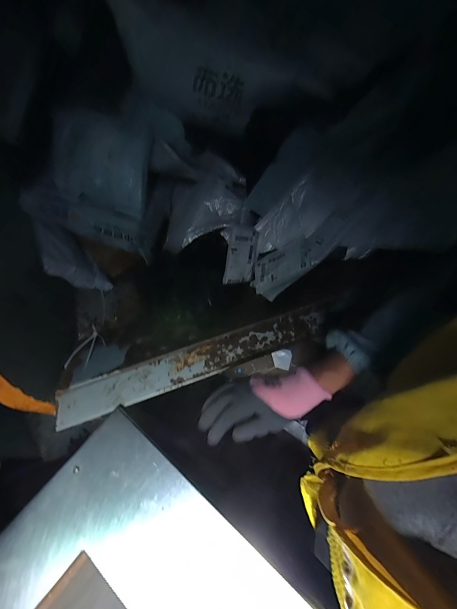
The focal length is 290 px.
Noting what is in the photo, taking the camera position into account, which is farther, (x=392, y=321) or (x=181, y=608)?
(x=181, y=608)

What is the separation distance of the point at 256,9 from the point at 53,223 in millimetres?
590

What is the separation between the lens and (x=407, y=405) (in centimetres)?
22.5

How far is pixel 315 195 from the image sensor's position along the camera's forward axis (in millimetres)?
609

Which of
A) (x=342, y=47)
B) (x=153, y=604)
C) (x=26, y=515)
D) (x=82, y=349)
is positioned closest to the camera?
(x=153, y=604)

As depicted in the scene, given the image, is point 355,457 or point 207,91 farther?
point 207,91

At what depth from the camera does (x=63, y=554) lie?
0.401 metres

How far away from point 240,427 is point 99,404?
0.271 m

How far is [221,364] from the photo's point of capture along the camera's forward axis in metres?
0.525

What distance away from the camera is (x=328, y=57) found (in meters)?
0.498

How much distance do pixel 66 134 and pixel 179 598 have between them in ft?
2.561

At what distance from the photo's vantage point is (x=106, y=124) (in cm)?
54.2

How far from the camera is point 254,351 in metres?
0.532

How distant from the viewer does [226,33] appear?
61.4 cm

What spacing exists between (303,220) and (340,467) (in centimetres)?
50.6

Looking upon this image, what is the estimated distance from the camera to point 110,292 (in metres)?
0.729

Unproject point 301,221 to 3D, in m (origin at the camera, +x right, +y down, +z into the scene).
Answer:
(0.161, -0.183, 0.641)

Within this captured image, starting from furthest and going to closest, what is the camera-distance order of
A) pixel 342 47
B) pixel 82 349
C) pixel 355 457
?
1. pixel 82 349
2. pixel 342 47
3. pixel 355 457

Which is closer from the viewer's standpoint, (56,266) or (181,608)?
(181,608)

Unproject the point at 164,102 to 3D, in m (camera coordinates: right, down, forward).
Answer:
(-0.121, -0.383, 0.547)

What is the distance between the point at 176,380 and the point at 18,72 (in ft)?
2.344

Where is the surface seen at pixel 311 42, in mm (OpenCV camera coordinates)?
(141, -447, 493)

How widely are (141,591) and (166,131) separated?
0.769m
